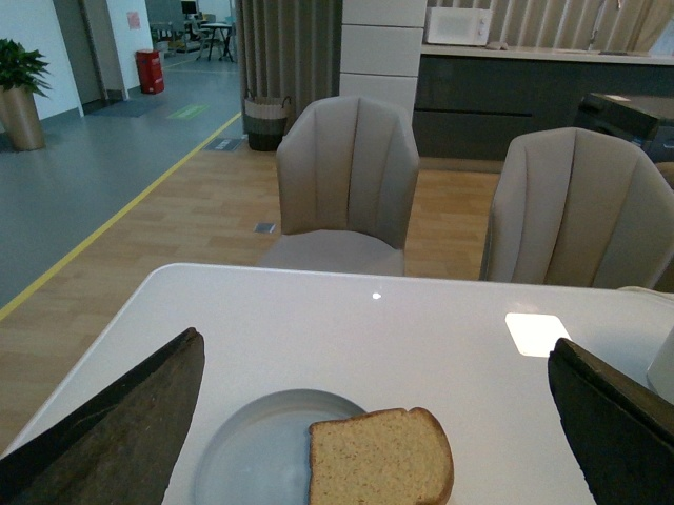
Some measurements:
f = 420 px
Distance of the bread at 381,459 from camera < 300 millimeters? no
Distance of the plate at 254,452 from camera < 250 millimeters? no
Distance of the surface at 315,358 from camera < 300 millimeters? no
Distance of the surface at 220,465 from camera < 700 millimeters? yes
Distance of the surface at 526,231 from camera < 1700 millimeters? yes
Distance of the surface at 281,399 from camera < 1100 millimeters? yes
